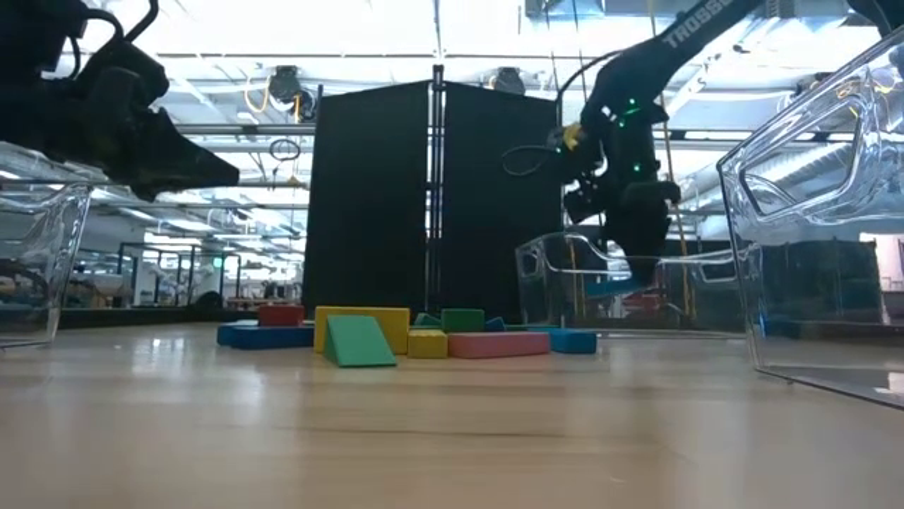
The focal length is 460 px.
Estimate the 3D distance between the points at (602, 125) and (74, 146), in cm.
54.6
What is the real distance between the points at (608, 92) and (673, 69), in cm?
8.4
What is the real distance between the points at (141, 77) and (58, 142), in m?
0.10
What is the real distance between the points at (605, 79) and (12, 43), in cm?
56.9
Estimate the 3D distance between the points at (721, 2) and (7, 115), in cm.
68.1
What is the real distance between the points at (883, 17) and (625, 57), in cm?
23.3
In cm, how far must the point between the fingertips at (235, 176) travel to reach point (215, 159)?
2.5
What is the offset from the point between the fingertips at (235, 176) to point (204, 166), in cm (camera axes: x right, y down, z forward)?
-1.5, -0.4, -2.7
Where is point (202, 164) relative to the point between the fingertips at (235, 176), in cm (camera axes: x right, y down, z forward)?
-1.6, -0.5, -2.7
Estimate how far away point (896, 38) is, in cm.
41.9
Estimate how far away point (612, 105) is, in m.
0.57
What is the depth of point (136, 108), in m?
0.38
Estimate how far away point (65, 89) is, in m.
0.37
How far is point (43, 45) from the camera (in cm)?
37.2
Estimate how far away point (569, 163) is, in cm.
59.9
